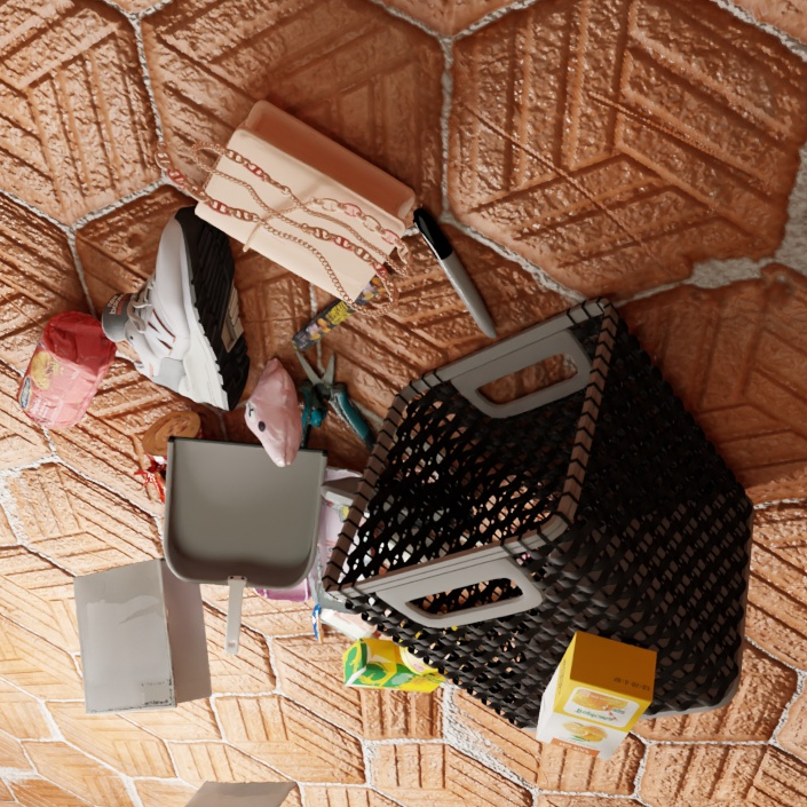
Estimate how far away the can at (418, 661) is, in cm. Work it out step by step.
Opposite edges: (409, 668), (480, 608)
Real size across the view: about 10.8 cm
Size in pixels = sqrt((480 - 409)^2 + (668 - 608)^2) = 93 px
Focal length: about 1050 px
Distance = focal length * real size / size in pixels = 1050 * 10.8 / 93 = 121.9 cm
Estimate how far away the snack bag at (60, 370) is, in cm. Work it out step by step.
Opposite edges: (92, 316), (37, 423)
Real size across the view: about 12.9 cm
Size in pixels = sqrt((92 - 37)^2 + (423 - 316)^2) = 120 px
Distance = focal length * real size / size in pixels = 1050 * 12.9 / 120 = 112.9 cm
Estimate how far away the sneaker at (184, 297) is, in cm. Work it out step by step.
Opposite edges: (108, 302), (237, 400)
Real size across the view: about 15.2 cm
Size in pixels = sqrt((237 - 108)^2 + (400 - 302)^2) = 162 px
Distance = focal length * real size / size in pixels = 1050 * 15.2 / 162 = 98.5 cm
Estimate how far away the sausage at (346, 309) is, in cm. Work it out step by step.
Opposite edges: (292, 343), (384, 284)
Real size across the view: about 9.9 cm
Size in pixels = sqrt((384 - 292)^2 + (343 - 284)^2) = 109 px
Distance = focal length * real size / size in pixels = 1050 * 9.9 / 109 = 95.4 cm
